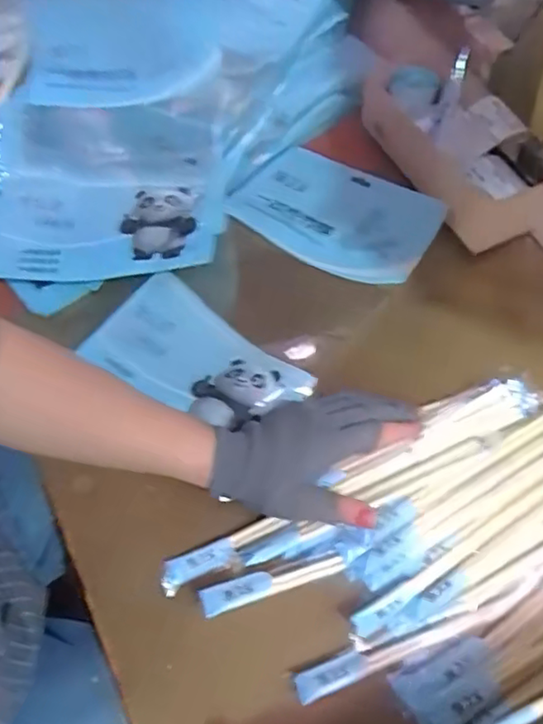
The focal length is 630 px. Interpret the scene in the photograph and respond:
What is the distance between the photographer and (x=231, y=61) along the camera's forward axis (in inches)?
26.57

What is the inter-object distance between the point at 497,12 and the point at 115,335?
47.5cm

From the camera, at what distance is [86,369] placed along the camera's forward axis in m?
0.444

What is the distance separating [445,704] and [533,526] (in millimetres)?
148

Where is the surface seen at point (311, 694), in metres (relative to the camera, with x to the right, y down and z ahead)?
(0.027, 0.228, 0.418)

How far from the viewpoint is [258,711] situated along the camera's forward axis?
0.430 m

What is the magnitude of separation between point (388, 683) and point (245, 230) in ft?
1.360

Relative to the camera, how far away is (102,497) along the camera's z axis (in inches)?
20.05

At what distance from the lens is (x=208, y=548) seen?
1.564 feet

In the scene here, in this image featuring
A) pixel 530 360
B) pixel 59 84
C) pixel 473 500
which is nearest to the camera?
pixel 473 500

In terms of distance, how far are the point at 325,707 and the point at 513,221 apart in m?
0.449

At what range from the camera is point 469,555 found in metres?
0.456

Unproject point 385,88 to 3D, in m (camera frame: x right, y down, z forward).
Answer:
(0.109, -0.258, 0.614)

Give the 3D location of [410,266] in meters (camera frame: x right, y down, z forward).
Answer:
(0.129, -0.088, 0.590)

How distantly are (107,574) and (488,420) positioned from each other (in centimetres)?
32.0

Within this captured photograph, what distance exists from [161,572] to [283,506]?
0.107m

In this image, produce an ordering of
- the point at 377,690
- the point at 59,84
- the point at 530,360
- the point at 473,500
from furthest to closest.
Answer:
the point at 59,84
the point at 530,360
the point at 473,500
the point at 377,690

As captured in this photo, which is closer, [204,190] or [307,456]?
[307,456]

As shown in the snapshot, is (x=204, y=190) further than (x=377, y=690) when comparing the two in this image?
Yes

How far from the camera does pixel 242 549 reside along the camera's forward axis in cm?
47.2

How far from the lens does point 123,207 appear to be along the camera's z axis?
0.600 meters

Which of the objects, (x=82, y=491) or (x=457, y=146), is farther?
(x=457, y=146)

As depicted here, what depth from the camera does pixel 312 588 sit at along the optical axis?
1.508 feet
